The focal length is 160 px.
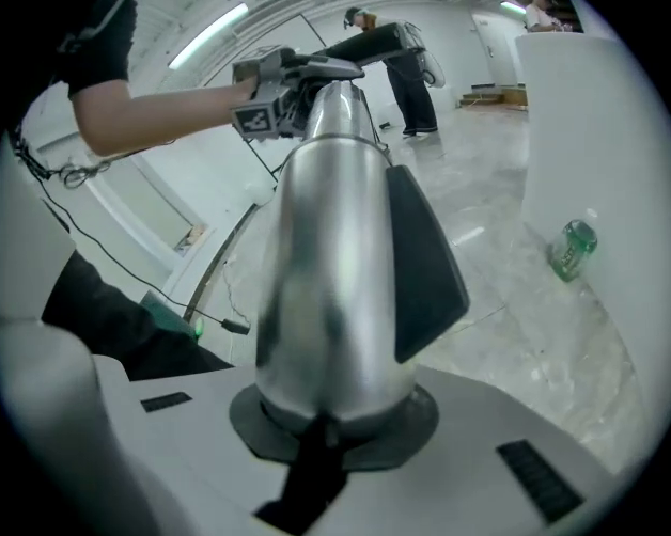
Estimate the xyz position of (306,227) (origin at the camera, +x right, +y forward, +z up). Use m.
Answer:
(-0.019, 0.105, 0.027)

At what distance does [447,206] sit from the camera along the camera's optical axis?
1.968 feet

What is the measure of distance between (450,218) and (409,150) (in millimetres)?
1118

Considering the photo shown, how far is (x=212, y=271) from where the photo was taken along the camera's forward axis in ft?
6.213

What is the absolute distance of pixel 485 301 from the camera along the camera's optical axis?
33.4 centimetres

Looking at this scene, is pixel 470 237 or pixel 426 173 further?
pixel 426 173

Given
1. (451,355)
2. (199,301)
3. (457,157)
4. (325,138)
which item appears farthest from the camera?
(199,301)

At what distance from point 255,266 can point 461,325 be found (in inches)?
50.28

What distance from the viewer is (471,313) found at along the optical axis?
0.339m

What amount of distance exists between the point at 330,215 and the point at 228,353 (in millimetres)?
957

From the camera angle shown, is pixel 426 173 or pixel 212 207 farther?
pixel 212 207

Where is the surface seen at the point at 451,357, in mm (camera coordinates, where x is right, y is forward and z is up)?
(277, 307, -212)

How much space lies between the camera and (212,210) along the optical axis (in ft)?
7.305

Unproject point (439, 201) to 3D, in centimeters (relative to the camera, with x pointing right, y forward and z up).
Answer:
(47.6, 64.1, 30.9)

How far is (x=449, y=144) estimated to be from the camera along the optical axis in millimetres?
961

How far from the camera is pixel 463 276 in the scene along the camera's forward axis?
408mm

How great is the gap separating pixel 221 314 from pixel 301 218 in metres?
1.273

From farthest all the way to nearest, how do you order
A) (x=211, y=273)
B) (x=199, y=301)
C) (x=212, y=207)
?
(x=212, y=207) → (x=211, y=273) → (x=199, y=301)

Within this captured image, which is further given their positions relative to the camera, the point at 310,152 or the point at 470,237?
the point at 470,237

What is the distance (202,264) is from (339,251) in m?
2.475

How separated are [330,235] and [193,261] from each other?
2.435 m

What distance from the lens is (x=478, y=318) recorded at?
0.322 m

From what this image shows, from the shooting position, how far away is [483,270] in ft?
1.249
